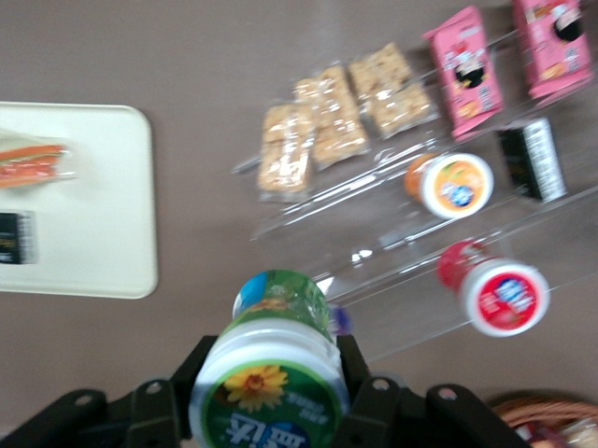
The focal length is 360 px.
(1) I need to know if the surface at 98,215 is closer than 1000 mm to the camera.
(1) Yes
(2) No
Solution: 1
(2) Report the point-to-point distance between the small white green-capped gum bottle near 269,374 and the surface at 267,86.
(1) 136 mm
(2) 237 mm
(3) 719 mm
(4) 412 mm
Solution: 4
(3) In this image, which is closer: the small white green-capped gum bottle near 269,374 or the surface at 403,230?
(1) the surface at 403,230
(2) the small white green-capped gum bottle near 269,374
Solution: 2
